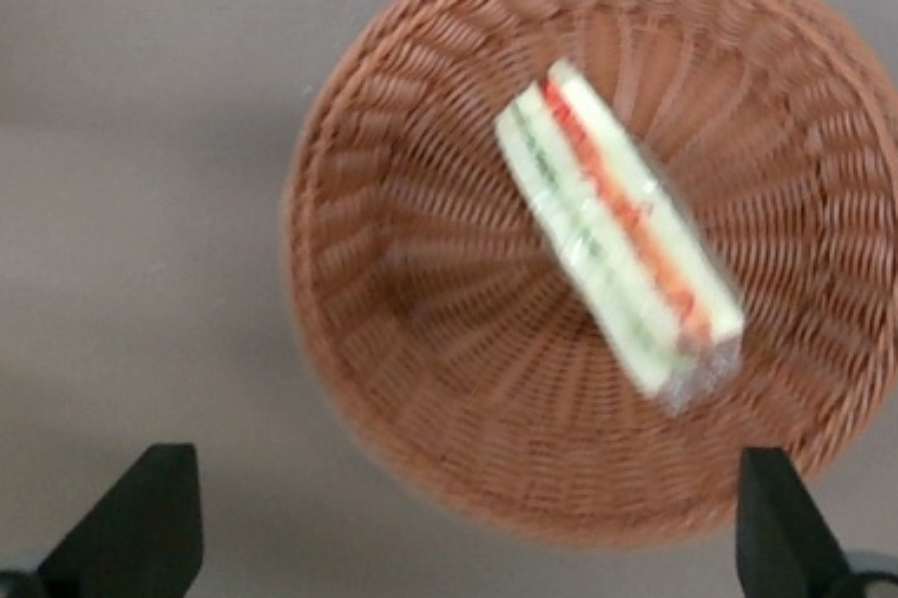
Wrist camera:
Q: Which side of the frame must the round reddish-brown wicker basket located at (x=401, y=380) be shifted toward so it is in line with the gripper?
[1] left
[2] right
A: [2] right
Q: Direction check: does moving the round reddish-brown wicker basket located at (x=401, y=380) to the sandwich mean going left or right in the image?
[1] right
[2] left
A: [1] right
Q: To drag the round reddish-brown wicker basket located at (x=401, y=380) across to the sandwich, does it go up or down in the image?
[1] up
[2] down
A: [1] up
